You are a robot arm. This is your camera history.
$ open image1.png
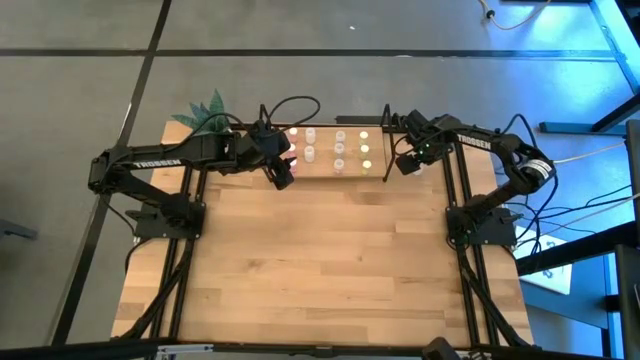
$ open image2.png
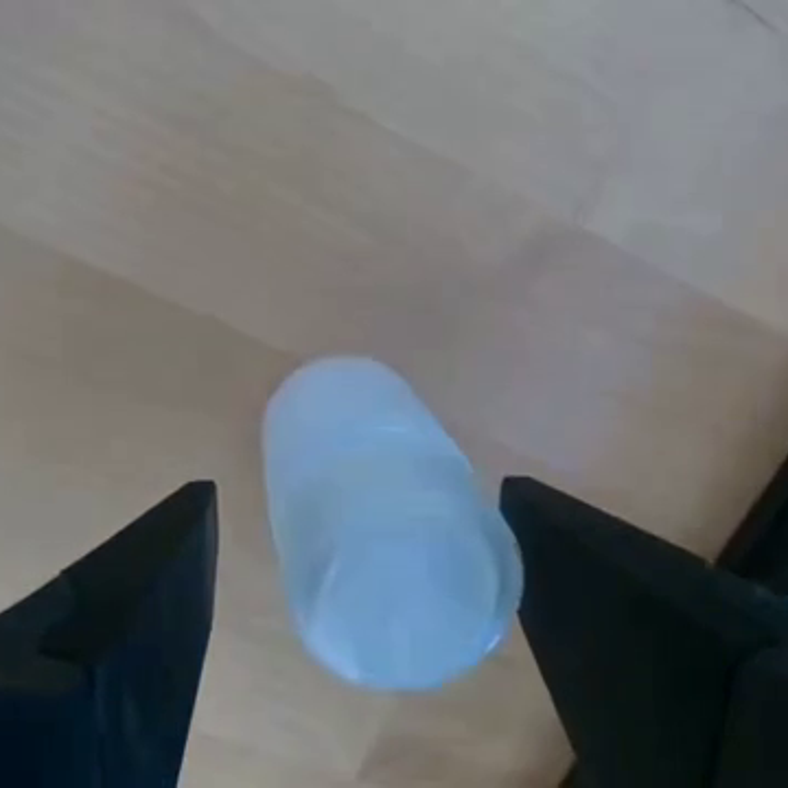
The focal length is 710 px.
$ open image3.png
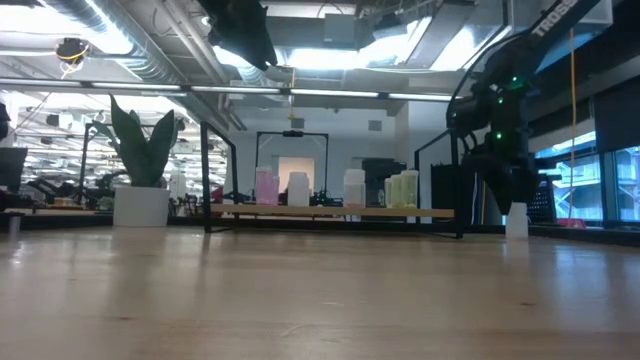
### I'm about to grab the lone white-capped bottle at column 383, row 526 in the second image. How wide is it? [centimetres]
About 3.1 cm

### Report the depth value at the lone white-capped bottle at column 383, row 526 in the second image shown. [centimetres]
About 9.2 cm

